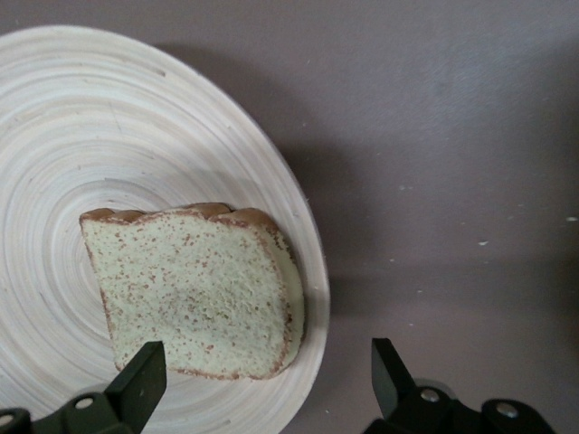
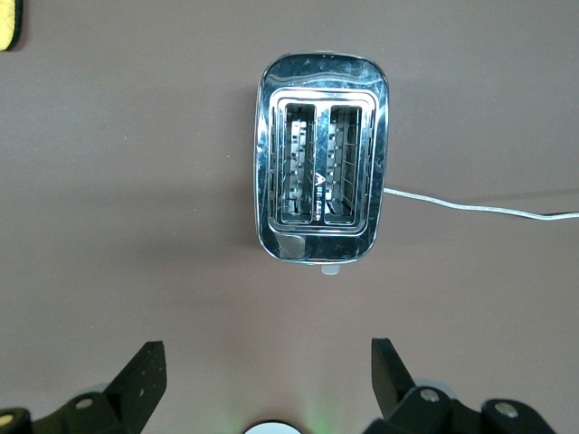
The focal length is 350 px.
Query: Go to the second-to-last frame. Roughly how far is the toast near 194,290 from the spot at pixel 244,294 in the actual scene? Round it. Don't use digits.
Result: Three centimetres
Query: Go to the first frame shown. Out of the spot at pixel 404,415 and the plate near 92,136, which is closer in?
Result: The spot at pixel 404,415
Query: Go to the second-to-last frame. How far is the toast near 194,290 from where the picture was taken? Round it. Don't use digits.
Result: Twenty-two centimetres
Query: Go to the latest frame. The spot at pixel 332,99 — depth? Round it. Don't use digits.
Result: Thirty-nine centimetres
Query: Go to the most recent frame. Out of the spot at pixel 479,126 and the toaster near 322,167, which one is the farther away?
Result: The spot at pixel 479,126
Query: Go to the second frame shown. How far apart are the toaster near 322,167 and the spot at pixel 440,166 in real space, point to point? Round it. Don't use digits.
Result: Twenty-eight centimetres
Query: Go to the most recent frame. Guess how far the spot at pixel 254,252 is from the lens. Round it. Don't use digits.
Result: Sixty-two centimetres
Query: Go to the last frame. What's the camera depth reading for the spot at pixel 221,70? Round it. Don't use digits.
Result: Fifty-five centimetres
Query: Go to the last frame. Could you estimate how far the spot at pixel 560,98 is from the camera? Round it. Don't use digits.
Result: Fifty-six centimetres
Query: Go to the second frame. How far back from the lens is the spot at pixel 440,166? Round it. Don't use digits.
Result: Fifty-nine centimetres
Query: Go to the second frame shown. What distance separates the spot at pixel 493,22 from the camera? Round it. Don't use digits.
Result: Fifty-four centimetres
